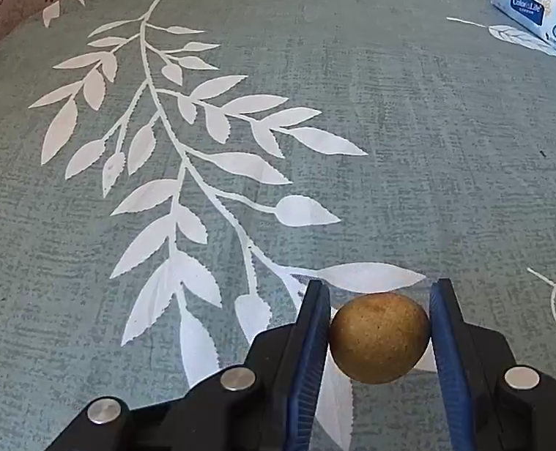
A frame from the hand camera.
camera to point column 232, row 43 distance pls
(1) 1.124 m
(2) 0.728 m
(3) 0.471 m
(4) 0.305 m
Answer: (4)
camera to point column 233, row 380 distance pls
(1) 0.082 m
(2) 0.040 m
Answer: (1)
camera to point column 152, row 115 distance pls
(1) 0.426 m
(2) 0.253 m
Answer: (2)
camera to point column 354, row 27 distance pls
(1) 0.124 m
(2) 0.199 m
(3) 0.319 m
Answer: (3)
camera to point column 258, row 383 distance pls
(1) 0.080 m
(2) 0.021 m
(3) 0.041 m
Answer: (1)
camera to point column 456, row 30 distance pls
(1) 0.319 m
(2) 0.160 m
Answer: (1)
